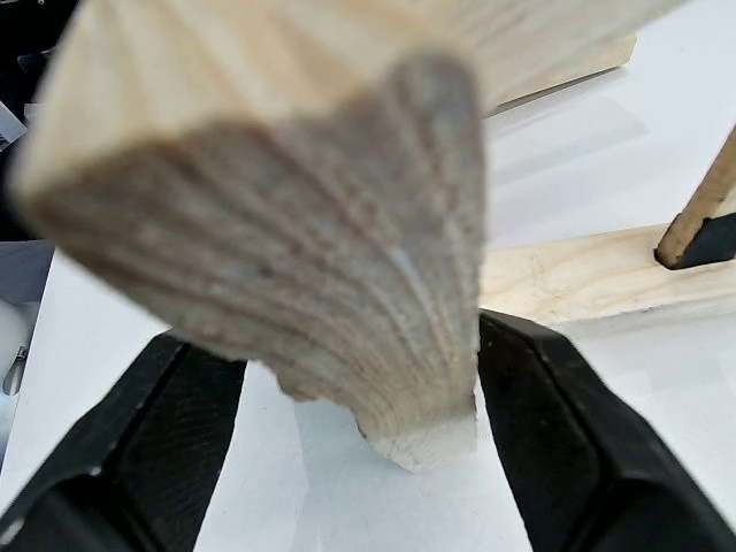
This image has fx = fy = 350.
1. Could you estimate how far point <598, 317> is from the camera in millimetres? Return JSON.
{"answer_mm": 124}
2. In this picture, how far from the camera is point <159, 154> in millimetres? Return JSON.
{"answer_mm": 40}
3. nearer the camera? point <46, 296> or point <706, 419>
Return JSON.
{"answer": "point <706, 419>"}
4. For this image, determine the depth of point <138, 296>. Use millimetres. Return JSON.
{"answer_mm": 49}
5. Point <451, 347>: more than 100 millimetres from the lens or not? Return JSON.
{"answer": false}
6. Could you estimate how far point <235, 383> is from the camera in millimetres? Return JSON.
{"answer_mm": 85}
